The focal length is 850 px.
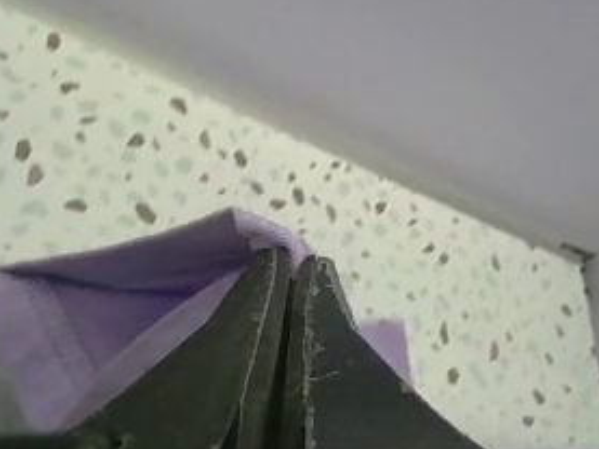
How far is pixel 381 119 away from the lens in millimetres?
903

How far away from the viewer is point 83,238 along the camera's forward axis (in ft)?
2.230

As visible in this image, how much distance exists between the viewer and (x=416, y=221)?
0.939 metres

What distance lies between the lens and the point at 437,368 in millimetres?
861

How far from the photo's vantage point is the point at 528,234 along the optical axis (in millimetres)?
1062

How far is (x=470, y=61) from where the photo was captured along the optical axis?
82.4 cm

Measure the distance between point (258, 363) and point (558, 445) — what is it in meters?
0.902

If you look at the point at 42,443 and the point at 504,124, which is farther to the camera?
the point at 504,124

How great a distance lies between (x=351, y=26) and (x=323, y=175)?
0.547 feet

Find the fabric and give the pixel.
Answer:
(68, 309)

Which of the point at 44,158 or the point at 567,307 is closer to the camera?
the point at 44,158

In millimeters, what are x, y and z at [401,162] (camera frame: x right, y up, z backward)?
(116, 71, -950)

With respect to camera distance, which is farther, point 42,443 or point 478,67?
point 478,67

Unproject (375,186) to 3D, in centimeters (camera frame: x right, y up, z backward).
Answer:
(8.3, 4.3, -92.1)

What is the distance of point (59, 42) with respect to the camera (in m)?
0.746

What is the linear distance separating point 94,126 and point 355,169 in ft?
0.986

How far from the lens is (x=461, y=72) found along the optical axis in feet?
2.746

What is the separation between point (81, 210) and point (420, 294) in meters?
0.374
